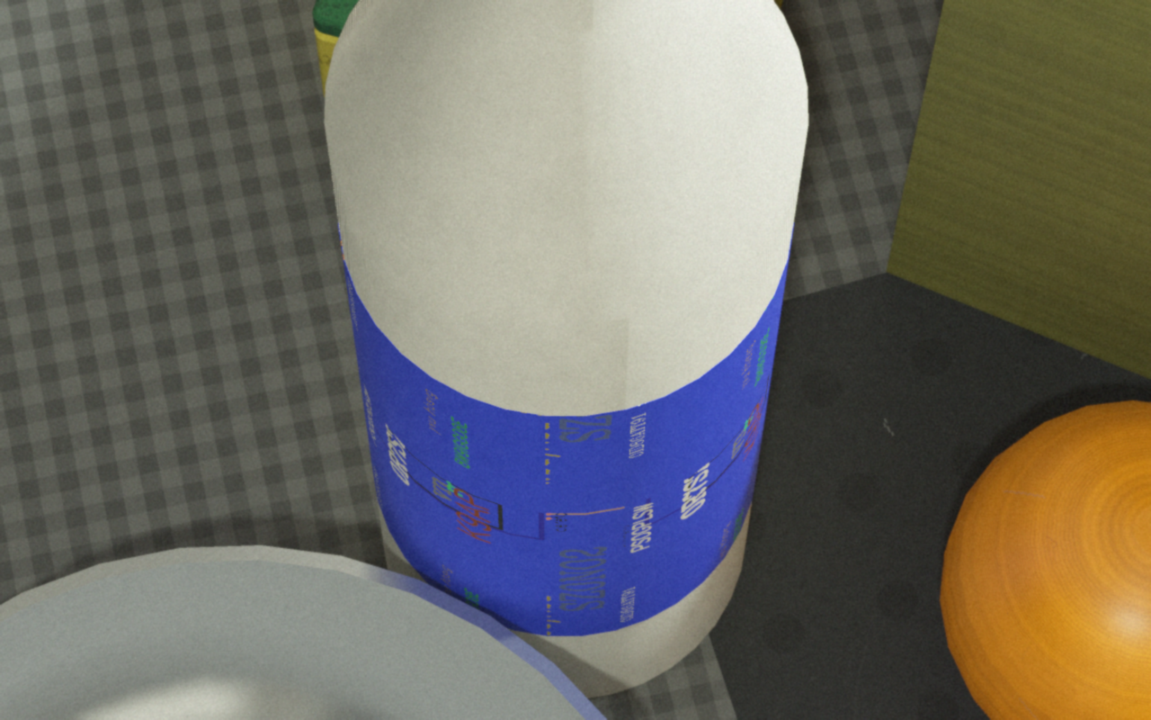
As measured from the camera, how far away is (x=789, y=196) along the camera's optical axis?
1.672ft

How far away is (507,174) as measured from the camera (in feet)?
1.573

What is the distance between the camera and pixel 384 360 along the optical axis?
0.548 meters

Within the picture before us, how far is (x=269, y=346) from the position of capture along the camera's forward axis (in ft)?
2.297

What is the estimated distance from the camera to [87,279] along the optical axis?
0.706 m

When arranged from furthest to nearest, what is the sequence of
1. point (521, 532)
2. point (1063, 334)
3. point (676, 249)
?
point (1063, 334)
point (521, 532)
point (676, 249)

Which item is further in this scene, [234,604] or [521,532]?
[234,604]

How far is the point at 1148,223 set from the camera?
0.640m

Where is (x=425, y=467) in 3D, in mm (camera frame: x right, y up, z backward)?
(-26, -19, -576)

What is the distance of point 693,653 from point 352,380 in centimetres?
9.4

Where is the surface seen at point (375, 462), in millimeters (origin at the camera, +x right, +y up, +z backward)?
(-38, -19, -616)

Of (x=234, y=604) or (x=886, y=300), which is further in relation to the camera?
(x=886, y=300)

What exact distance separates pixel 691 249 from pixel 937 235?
197 mm

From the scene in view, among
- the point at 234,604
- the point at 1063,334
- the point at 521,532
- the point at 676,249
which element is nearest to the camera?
the point at 676,249

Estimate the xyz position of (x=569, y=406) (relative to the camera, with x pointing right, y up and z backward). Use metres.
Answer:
(-0.001, -0.007, -0.527)

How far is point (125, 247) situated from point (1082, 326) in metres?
0.206

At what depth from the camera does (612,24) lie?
1.511 feet

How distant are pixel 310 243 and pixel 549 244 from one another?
0.753 feet

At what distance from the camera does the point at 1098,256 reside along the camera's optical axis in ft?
2.167

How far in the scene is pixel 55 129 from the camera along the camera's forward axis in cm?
72.1

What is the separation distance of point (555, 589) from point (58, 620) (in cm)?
9.7

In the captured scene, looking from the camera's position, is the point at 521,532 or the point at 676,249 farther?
the point at 521,532
